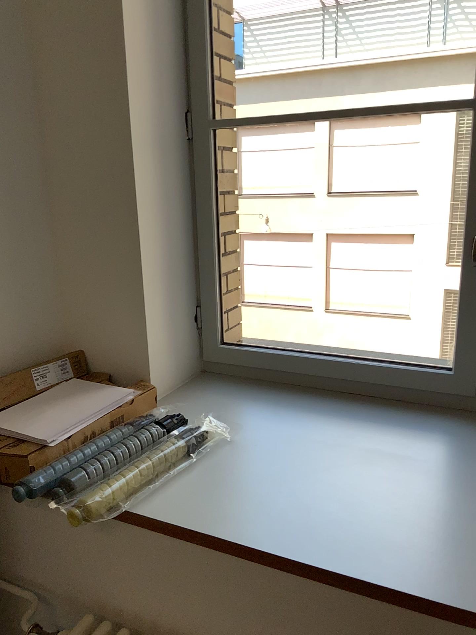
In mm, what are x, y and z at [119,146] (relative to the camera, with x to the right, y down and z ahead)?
(-312, -434, 1396)

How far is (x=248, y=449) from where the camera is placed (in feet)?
4.17

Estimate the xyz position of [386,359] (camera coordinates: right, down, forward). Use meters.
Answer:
(0.45, 0.15, 1.58)

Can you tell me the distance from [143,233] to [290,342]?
2.78ft

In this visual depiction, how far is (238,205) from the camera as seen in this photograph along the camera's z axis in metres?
2.99

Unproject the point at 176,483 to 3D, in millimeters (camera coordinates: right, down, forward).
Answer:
(-131, 371, 1131)

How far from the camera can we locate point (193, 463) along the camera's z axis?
121cm

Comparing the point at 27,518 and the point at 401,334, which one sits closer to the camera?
the point at 27,518

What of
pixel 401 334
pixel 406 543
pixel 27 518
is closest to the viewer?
pixel 406 543

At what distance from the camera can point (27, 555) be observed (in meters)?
1.25

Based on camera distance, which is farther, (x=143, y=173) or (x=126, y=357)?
(x=126, y=357)

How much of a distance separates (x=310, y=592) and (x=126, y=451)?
0.49 m

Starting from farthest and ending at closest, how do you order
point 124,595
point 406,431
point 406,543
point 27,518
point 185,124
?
1. point 185,124
2. point 406,431
3. point 27,518
4. point 124,595
5. point 406,543

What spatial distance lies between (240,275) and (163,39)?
88 cm

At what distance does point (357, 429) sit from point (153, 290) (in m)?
0.69

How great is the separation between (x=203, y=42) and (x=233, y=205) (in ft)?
1.80

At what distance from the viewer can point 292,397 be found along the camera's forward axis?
1.59 metres

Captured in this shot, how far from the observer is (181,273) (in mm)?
1665

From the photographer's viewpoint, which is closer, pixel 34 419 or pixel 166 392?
pixel 34 419

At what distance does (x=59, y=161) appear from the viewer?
4.87ft

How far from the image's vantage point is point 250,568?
0.96 meters

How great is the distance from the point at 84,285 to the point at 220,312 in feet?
1.55

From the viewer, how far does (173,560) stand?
1.04 meters
